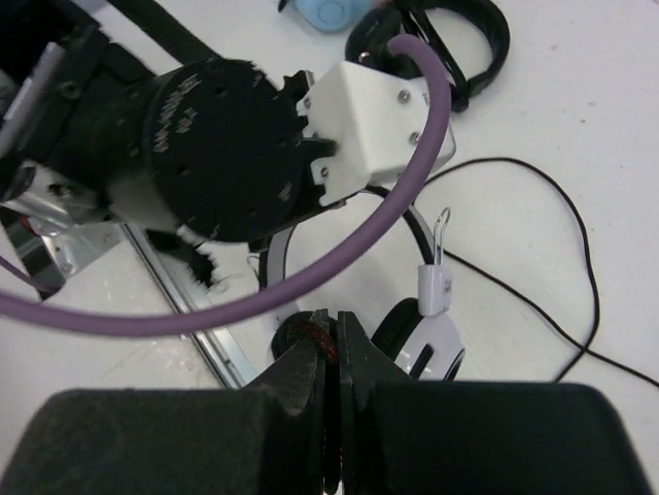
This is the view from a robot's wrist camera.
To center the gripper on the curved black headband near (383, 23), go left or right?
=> My answer: right.
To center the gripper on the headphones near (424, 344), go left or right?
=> My answer: right.
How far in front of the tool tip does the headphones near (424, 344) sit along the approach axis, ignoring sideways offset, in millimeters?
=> 65 mm from the fingertips.
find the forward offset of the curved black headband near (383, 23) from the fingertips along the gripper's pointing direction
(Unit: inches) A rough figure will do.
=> Roughly 16 in ahead of the tips.
